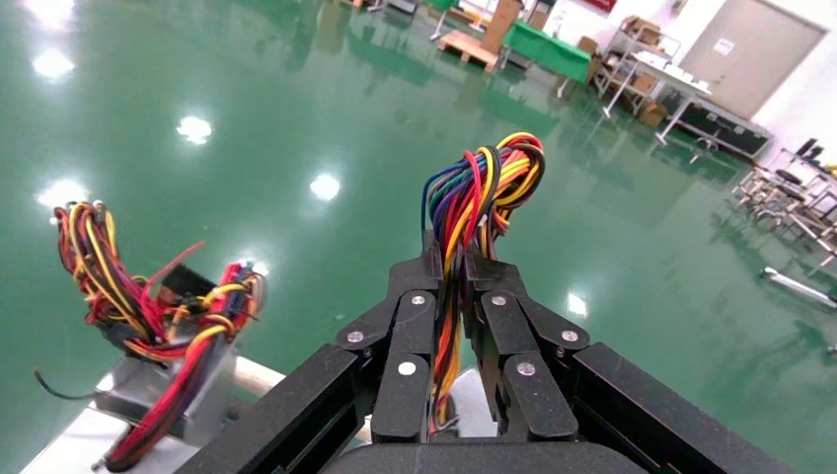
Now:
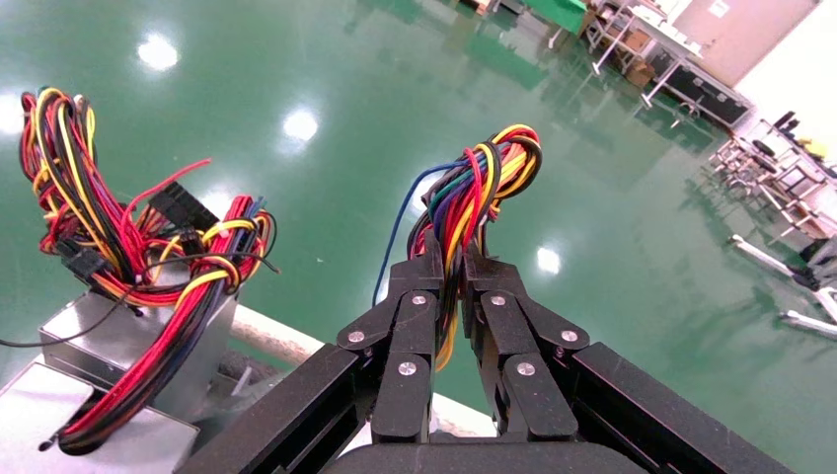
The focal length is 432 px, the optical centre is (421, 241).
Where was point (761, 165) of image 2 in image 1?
[788, 194]
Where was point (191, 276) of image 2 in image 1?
[197, 333]
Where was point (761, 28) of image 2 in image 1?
[769, 61]
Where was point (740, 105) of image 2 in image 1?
[759, 136]
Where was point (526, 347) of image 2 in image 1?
on the gripper
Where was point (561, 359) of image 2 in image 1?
on the gripper
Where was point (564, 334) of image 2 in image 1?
on the gripper
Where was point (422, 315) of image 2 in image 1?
on the gripper
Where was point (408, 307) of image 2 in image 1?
on the gripper
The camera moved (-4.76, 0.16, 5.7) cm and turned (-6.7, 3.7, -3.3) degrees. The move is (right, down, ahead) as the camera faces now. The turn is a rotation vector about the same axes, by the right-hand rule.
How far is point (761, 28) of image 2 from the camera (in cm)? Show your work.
In image 1: (769, 61)
Lens distortion: small
Without the rotation = (769, 61) rotated by (6.7, -3.7, 3.3) degrees = (753, 30)
Parallax in x = 753 − 761 = -8 px, too small to triangulate
Estimated depth ≈ 530.7 cm
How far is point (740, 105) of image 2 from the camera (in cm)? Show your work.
In image 1: (759, 136)
Lens distortion: small
Without the rotation = (759, 136) rotated by (6.7, -3.7, 3.3) degrees = (733, 106)
Parallax in x = 733 − 740 = -7 px, too small to triangulate
Estimated depth ≈ 553.8 cm
